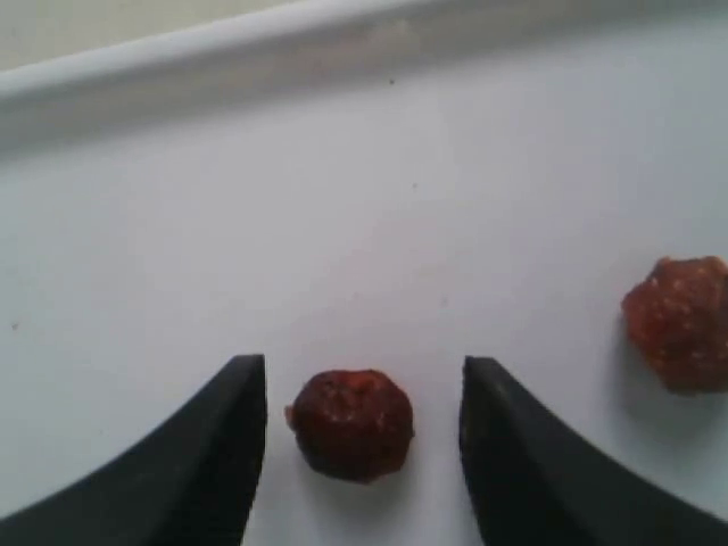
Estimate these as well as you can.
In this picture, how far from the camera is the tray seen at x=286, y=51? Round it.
5 inches

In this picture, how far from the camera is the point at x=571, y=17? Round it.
5 inches

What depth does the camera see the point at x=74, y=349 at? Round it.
6 inches

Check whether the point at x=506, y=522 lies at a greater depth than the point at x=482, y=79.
no

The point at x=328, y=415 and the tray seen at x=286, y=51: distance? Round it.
3 inches

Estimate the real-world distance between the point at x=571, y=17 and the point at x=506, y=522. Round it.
4 inches

